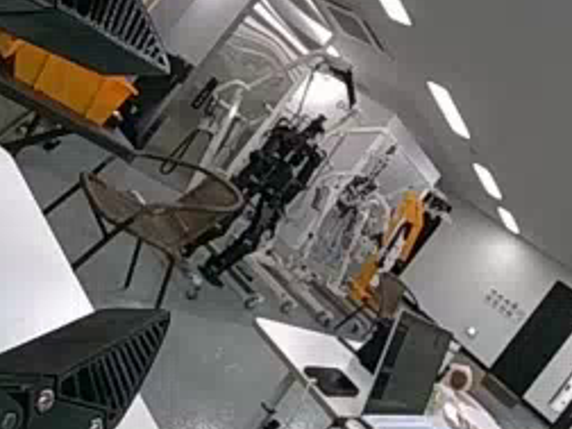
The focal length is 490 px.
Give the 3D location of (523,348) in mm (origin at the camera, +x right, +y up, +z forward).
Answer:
(3166, -1795, 6349)

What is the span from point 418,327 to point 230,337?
1.986 metres

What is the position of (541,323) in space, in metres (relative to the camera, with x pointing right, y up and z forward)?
(3.435, -1.474, 6.357)

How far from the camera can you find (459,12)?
3.622m

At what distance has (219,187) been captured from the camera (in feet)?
7.692

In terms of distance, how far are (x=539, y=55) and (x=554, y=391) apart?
482.8 cm

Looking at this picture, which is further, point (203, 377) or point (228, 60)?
point (228, 60)

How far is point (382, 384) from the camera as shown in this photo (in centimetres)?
104.5

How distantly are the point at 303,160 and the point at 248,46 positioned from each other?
2.789m

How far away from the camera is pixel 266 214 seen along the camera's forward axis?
11.642 feet

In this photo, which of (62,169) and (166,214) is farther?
(62,169)

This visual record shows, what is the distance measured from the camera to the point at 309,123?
340.6 cm

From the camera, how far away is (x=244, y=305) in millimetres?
3583

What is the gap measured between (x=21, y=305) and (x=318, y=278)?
518.5cm

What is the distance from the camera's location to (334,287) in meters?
5.753

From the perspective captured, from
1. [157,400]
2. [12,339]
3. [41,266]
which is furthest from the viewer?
[157,400]

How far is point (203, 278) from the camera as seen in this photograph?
344.9cm

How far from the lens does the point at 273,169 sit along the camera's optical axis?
3.304m

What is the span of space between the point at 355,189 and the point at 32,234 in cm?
381.4

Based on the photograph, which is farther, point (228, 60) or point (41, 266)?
point (228, 60)

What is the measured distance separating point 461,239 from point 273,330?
603.2 cm

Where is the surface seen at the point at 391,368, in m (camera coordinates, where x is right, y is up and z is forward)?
(0.228, -0.331, 1.057)

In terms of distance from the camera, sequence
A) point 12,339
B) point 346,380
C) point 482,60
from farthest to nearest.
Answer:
point 482,60, point 346,380, point 12,339
